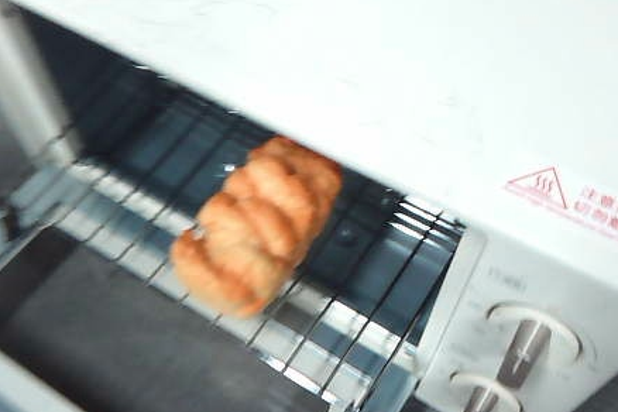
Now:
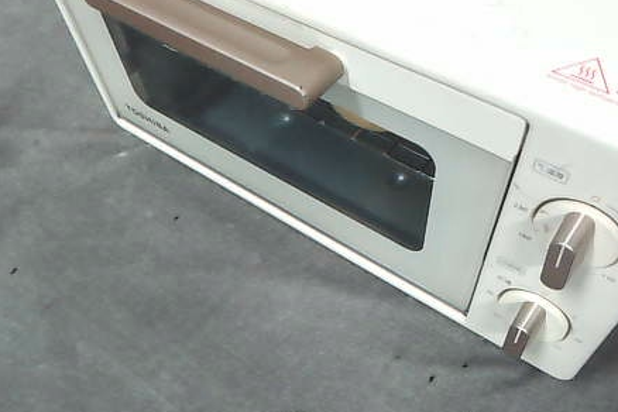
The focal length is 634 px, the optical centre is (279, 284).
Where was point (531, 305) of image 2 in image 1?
[484, 390]
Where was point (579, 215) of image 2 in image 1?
[535, 323]
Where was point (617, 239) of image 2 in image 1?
[573, 345]
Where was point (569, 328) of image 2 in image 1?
[521, 411]
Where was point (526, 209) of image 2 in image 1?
[482, 308]
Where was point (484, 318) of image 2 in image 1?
[436, 393]
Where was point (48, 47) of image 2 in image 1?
out of view
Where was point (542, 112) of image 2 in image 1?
[500, 227]
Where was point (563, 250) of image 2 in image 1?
[520, 361]
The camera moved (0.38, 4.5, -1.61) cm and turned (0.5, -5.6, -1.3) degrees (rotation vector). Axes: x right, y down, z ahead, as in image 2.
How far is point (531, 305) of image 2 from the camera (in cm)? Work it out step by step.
In image 1: (484, 390)
Lens distortion: small
Without the rotation = (484, 390) rotated by (-0.5, 5.6, 1.3) degrees = (553, 405)
Shift in y = 405 − 305 = 100 px
Pixels from centre = 405 − 284 = 121 px
Depth = (focal length × move down − pixels from centre × move ahead) / shift = (634 × 4.5 − 121 × (-1.61)) / 100 = (2853 − (-194.81)) / 100 = 3047.81 / 100 = 30.5 cm
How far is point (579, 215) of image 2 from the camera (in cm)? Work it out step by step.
In image 1: (535, 323)
Lens distortion: small
Without the rotation = (535, 323) rotated by (-0.5, 5.6, 1.3) degrees = (609, 337)
Shift in y = 337 − 215 = 122 px
Pixels from centre = 337 − 284 = 53 px
Depth = (focal length × move down − pixels from centre × move ahead) / shift = (634 × 4.5 − 53 × (-1.61)) / 122 = (2853 − (-85.33)) / 122 = 2938.33 / 122 = 24.1 cm
